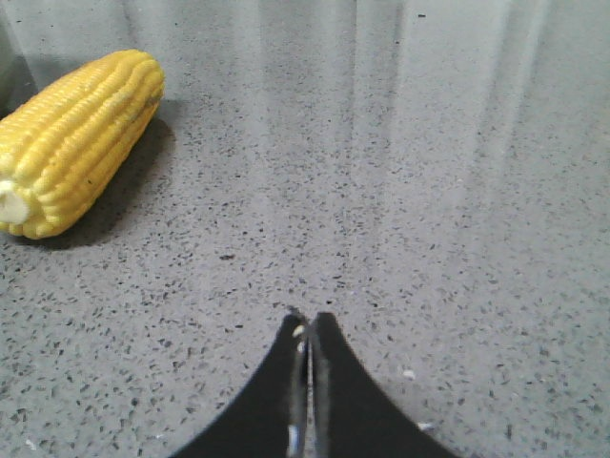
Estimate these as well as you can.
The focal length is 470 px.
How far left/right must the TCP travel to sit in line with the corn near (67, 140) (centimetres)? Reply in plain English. The TCP must translate sideways to align with the corn near (67, 140), by 10.1 centimetres to the left.
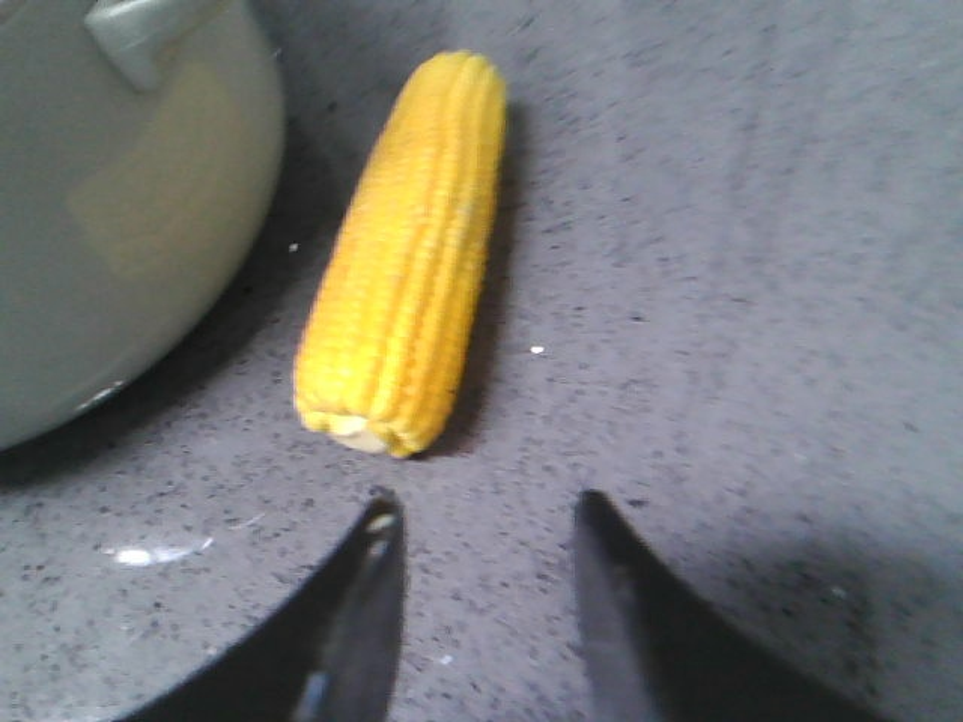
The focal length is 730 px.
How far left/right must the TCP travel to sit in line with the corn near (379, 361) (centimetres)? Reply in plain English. The TCP must translate sideways to align with the corn near (379, 361), by 3.0 centimetres to the left.
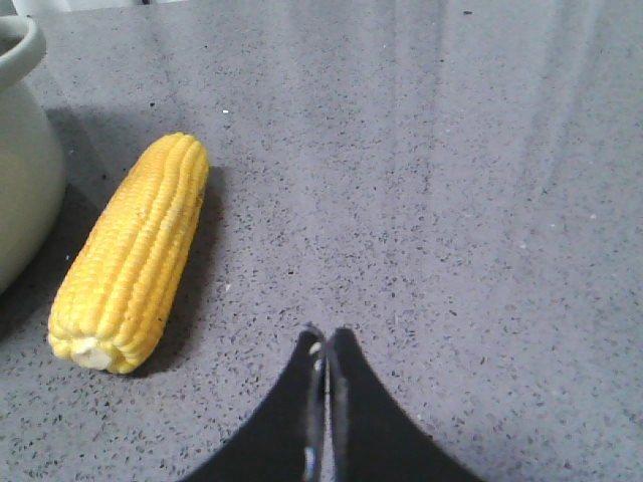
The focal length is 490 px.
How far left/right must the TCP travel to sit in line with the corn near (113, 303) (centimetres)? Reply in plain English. The TCP must translate sideways to align with the corn near (113, 303), by 9.2 centimetres to the left.
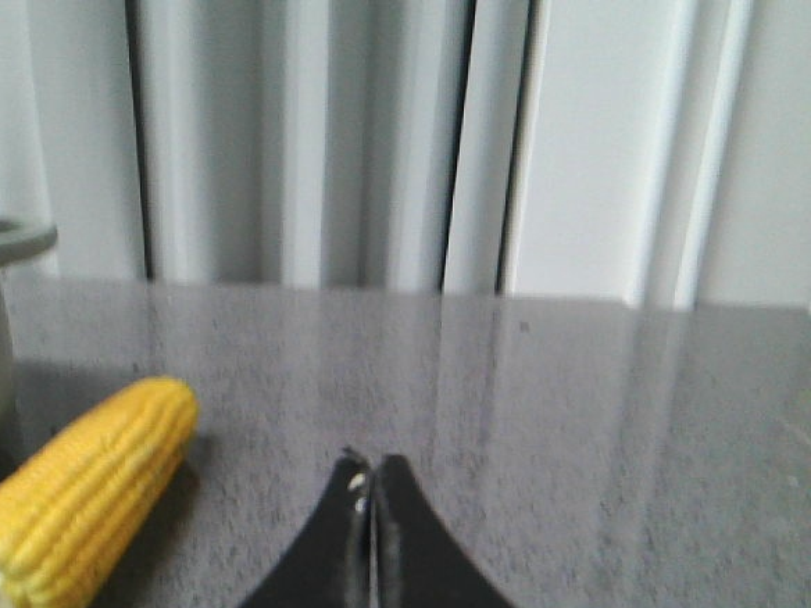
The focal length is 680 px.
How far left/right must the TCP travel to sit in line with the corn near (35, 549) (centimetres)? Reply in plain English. The TCP must translate sideways to align with the corn near (35, 549), by 10.4 centimetres to the left.
